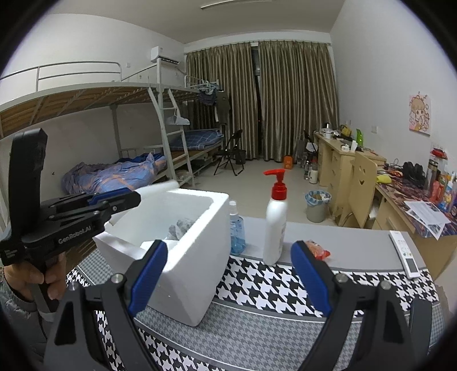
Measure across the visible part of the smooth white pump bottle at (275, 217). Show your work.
Real size ≈ 3.8 cm
Endpoints: (265, 217), (286, 217)
Size in pixels = 286 − 265 = 21 px
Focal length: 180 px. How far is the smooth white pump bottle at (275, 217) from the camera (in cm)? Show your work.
Depth = focal length × real size / size in pixels = 180 × 3.8 / 21 = 32.6 cm
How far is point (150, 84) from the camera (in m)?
1.483
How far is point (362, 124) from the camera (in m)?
1.750
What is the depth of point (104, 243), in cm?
18.5
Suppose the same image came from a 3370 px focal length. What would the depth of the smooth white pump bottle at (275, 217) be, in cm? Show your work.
Depth = focal length × real size / size in pixels = 3370 × 3.8 / 21 = 609.8 cm
